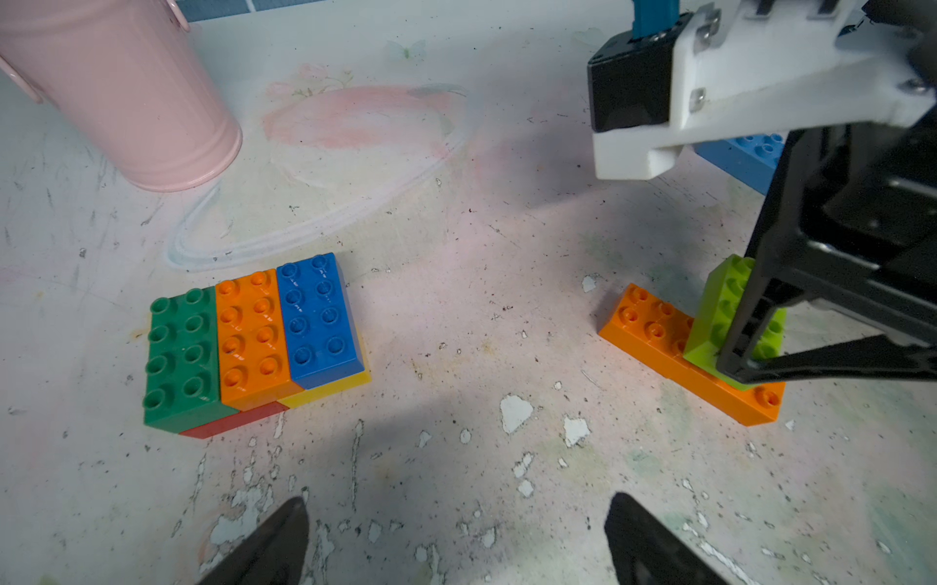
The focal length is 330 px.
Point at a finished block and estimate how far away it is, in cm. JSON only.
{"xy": [327, 358], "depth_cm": 16.2}
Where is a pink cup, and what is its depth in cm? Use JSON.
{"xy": [105, 55], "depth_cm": 18.3}
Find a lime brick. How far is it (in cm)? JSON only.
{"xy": [727, 281], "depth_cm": 16.8}
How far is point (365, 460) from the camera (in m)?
0.18
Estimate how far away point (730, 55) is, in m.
0.10
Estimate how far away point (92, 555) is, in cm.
16.1
